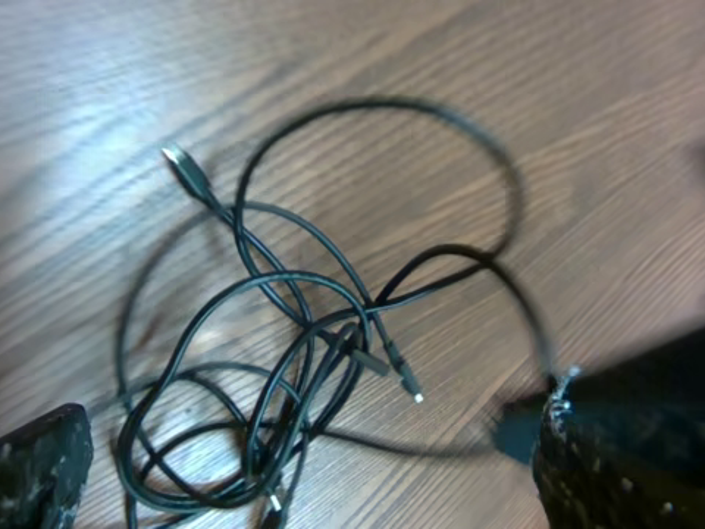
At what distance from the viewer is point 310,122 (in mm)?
283

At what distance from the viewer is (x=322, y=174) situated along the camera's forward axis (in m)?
0.292

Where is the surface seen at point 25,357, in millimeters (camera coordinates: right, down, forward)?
(-155, 44, 214)

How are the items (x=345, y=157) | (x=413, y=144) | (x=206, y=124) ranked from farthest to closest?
1. (x=413, y=144)
2. (x=345, y=157)
3. (x=206, y=124)

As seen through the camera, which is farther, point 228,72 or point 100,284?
point 228,72

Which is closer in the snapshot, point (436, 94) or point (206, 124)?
point (206, 124)

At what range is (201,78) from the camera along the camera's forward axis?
0.245 m

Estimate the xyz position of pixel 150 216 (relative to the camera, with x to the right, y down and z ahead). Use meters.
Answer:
(-0.104, -0.025, 0.238)

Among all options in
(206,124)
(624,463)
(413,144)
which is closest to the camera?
(624,463)

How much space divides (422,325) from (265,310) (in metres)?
0.126

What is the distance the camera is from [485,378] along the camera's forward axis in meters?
0.398

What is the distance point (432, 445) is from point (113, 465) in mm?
231

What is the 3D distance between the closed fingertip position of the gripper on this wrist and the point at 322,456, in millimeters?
240

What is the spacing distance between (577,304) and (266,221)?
32.3 cm

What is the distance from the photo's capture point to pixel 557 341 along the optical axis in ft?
1.462

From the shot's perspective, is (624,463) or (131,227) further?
(131,227)

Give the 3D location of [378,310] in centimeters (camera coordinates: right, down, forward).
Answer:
(1.7, 3.1, 32.0)

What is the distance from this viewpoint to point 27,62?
20.2cm

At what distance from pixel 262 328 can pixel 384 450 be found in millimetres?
139

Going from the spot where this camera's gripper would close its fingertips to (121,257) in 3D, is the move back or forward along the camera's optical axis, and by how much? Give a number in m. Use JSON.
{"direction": "forward", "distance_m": 0.138}

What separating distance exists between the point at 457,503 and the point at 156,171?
346 mm

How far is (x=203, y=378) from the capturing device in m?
0.263

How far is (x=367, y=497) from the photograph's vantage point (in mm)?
342

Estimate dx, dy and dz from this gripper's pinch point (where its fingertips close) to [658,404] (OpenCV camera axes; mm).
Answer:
(95, 6, 46)

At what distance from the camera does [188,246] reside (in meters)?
0.251

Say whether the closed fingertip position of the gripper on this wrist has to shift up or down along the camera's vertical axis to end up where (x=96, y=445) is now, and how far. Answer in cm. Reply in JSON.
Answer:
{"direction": "down", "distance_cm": 6.0}

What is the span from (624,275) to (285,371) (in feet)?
1.245
